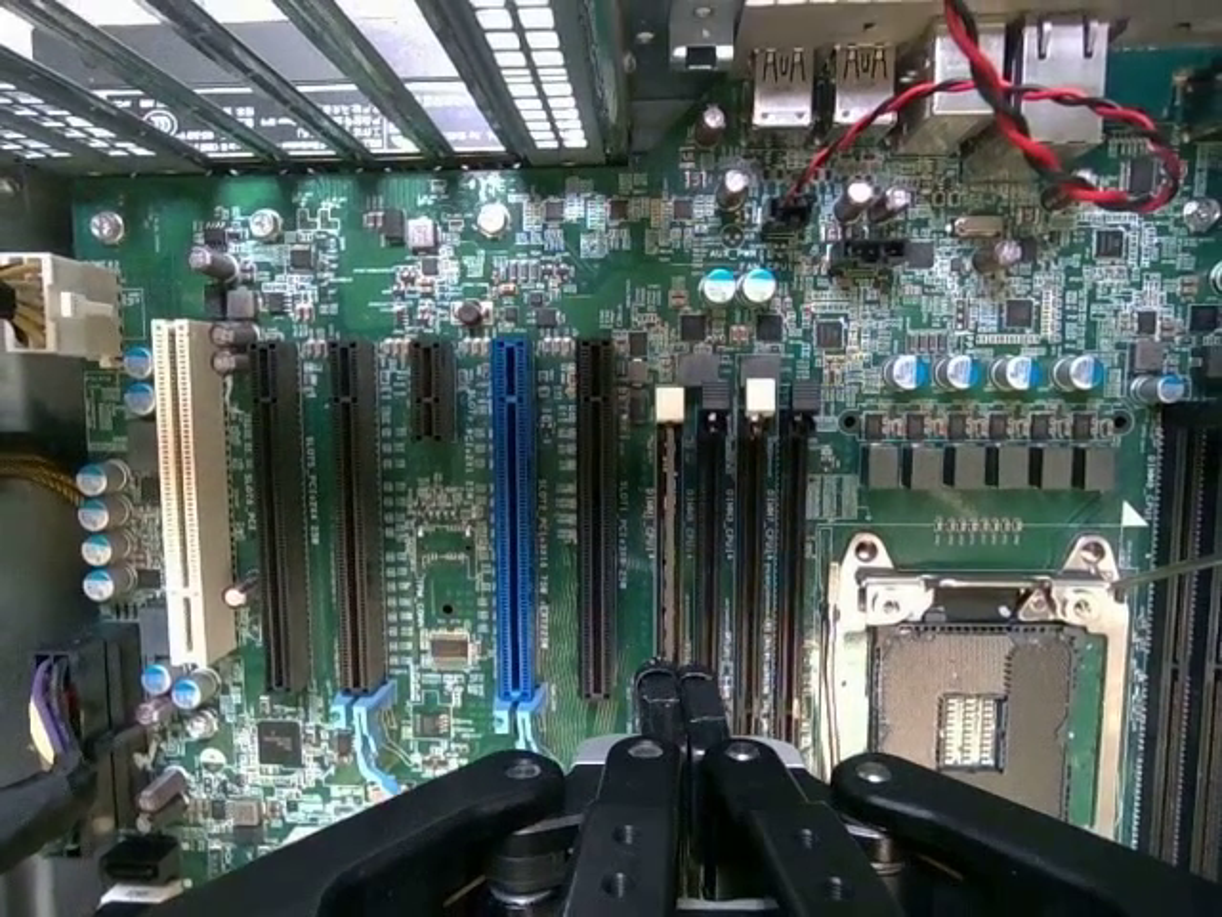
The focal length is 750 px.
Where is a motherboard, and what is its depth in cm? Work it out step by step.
Pixel: (468, 444)
Edges: (87, 500), (1160, 456)
Size in the image = √((1160 − 87)² + (500 − 456)²) = 1074 px
Real size ≈ 26.8 cm
Depth = focal length × real size / size in the image = 750 × 26.8 / 1074 = 18.7 cm
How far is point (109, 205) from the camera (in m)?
0.190
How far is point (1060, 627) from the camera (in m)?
0.185
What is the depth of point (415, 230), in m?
0.185
